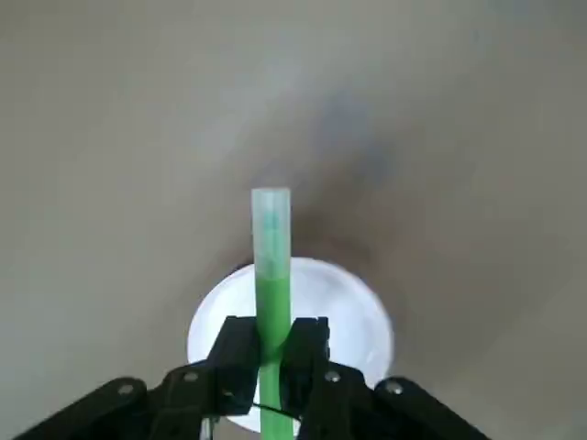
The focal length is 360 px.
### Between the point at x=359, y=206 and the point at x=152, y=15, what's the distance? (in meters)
0.226 meters.

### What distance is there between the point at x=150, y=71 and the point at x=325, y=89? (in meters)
0.140 meters.

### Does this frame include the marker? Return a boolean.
True

